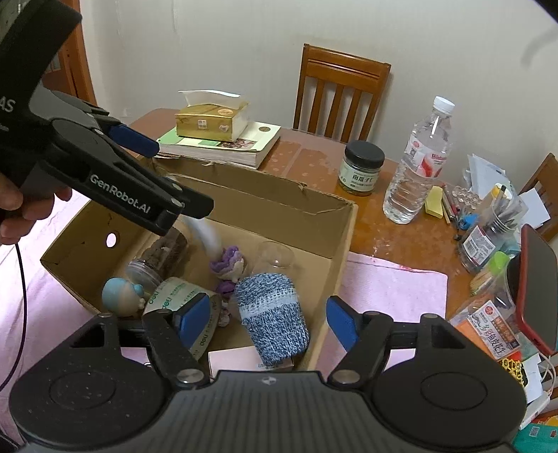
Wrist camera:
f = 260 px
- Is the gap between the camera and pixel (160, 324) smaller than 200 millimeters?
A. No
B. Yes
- B
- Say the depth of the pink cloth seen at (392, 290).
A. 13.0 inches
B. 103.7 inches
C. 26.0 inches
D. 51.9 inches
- A
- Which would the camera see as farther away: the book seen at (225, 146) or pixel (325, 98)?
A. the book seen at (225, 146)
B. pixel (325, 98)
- B
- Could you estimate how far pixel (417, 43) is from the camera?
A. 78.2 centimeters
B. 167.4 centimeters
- A
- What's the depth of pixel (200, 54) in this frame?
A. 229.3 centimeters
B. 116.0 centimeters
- B
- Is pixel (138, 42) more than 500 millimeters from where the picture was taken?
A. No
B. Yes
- B
